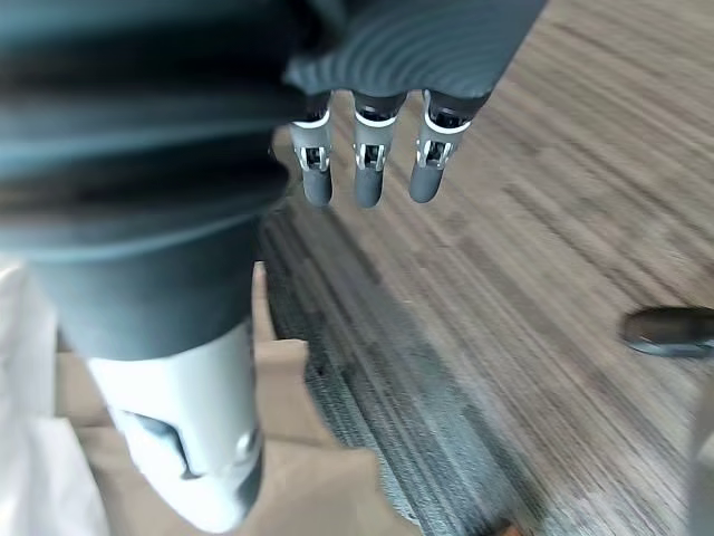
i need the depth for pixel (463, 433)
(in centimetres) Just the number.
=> 60.4
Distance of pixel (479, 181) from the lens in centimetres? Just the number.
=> 68.1
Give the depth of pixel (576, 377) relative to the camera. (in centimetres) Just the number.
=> 52.2
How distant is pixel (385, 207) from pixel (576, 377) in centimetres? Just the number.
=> 50.7
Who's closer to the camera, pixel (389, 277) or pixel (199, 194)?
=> pixel (199, 194)
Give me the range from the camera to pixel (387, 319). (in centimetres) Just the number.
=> 74.0
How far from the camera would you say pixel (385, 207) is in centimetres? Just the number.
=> 80.5
